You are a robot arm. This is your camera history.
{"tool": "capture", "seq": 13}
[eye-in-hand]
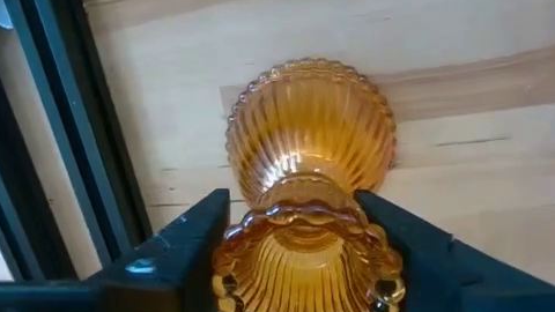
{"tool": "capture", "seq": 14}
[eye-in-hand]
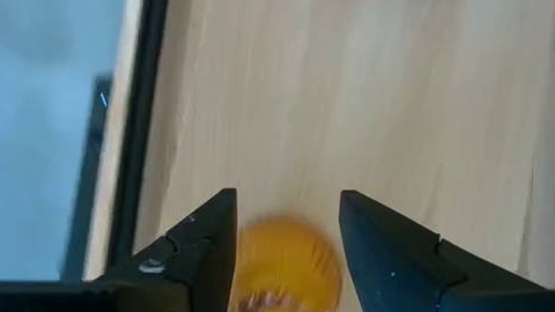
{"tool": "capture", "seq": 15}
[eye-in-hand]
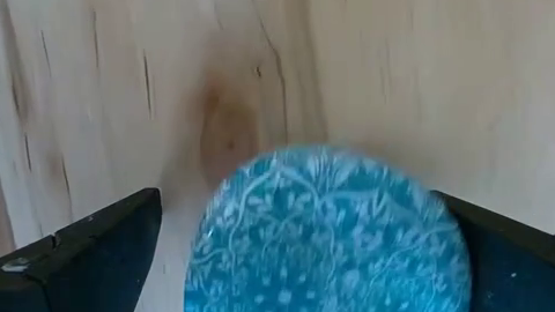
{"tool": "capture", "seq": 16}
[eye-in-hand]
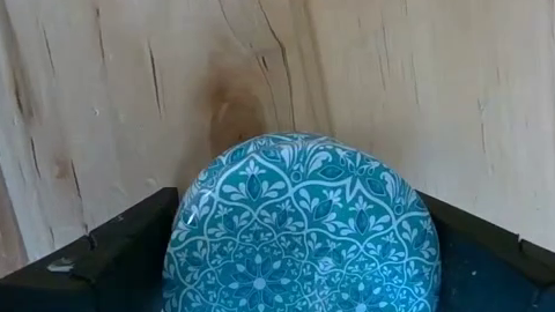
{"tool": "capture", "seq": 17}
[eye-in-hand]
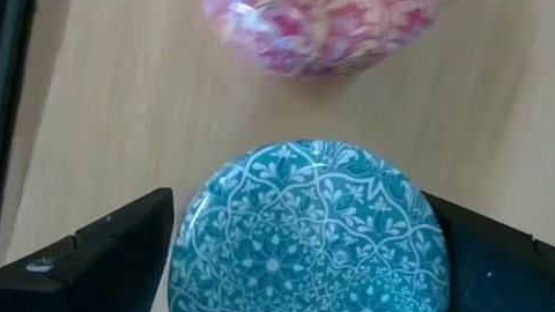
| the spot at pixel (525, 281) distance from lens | 6.8 cm |
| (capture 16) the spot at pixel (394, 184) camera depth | 7.7 cm |
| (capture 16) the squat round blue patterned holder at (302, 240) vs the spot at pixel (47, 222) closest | The squat round blue patterned holder at (302, 240) |
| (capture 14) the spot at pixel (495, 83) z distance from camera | 20.6 cm |
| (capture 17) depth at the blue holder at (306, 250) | 8.0 cm |
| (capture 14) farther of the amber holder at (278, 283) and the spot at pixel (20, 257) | The spot at pixel (20, 257) |
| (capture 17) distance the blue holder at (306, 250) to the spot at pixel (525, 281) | 3.9 cm |
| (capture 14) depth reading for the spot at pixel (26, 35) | 114.1 cm |
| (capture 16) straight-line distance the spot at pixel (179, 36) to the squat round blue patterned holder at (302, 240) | 6.1 cm |
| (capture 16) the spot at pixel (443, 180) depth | 12.1 cm |
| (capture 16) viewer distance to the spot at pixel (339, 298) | 7.6 cm |
